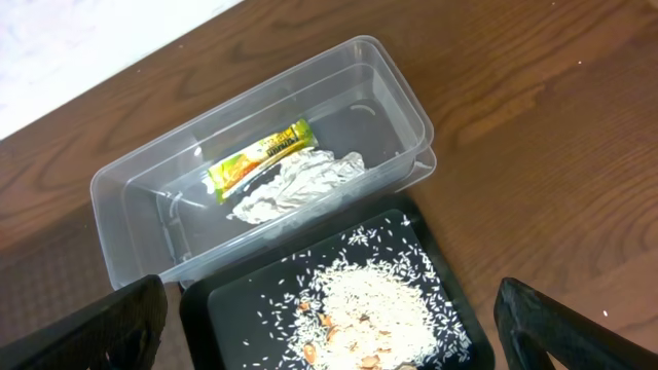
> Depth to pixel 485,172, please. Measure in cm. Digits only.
36.5
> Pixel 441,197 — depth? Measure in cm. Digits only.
36.6
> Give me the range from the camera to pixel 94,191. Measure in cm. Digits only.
32.3
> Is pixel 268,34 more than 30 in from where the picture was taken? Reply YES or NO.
NO
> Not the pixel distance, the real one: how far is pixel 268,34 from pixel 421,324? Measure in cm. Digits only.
41.4
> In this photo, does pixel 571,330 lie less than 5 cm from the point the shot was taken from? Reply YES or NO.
NO
